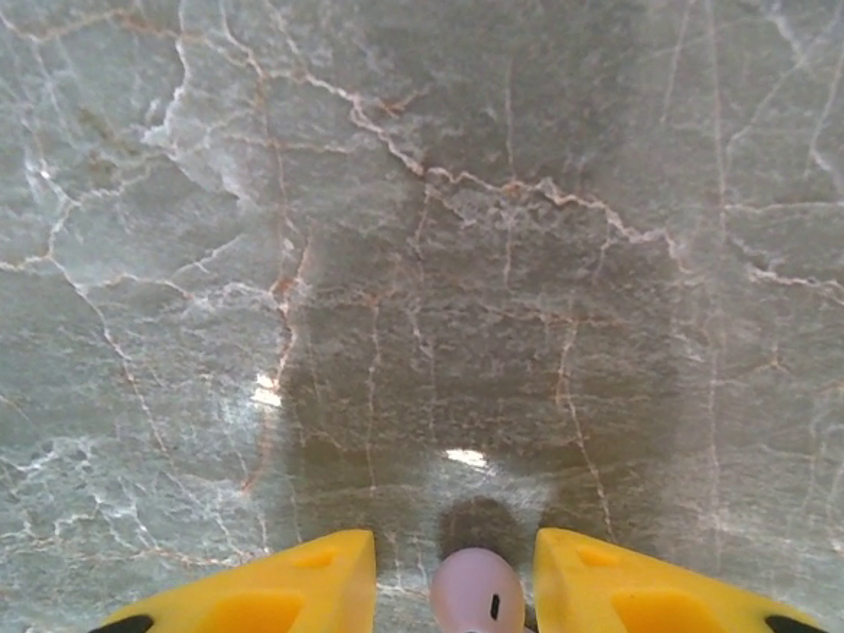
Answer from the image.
How far is the fingertip position from the tiny pale earbud? In centimetres, please. A rough figure will do.
=> It measures 1 centimetre.
